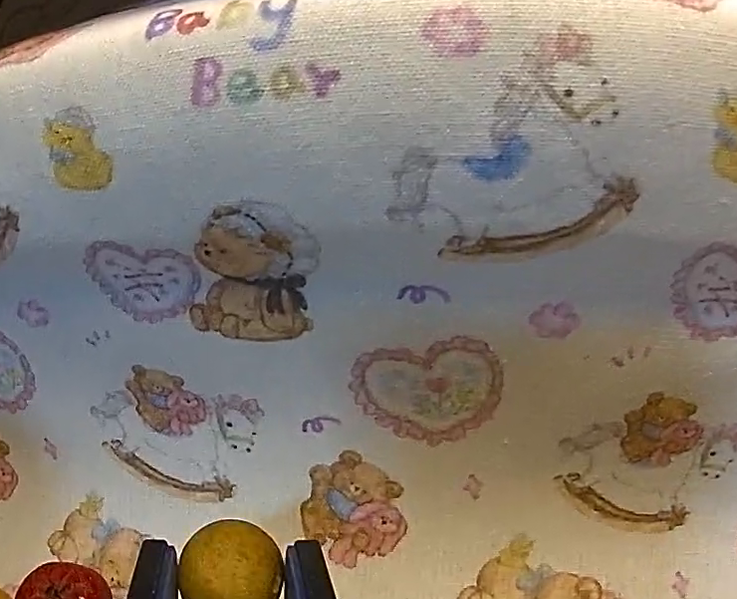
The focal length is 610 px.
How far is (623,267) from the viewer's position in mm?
117

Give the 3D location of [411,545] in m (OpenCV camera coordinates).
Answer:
(0.014, 0.067, 0.159)

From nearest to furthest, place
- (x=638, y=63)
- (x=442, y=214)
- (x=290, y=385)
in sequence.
(x=638, y=63)
(x=442, y=214)
(x=290, y=385)

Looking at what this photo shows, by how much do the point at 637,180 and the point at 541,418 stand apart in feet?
0.207

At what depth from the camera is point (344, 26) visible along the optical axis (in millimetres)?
101

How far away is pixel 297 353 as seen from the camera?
0.143 metres

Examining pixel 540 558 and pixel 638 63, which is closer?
pixel 638 63

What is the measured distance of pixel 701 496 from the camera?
0.482ft

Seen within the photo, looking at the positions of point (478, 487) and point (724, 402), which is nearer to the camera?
point (724, 402)

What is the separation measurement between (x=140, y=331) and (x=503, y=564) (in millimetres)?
115

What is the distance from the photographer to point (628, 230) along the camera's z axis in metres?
0.113

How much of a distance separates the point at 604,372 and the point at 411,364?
0.045 meters

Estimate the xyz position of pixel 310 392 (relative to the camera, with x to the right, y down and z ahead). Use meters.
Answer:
(-0.014, 0.023, 0.149)

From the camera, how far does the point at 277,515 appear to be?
6.50 inches

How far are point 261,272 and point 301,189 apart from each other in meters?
0.023

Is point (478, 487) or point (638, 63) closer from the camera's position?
point (638, 63)

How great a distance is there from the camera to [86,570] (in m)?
0.142

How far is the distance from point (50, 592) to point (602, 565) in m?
0.153

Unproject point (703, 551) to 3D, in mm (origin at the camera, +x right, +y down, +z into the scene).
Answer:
(101, 65, 147)

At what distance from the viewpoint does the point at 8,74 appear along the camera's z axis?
11.1cm

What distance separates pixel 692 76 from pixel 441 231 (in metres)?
0.059

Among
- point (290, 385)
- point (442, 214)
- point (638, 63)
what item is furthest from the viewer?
point (290, 385)

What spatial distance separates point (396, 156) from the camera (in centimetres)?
11.1
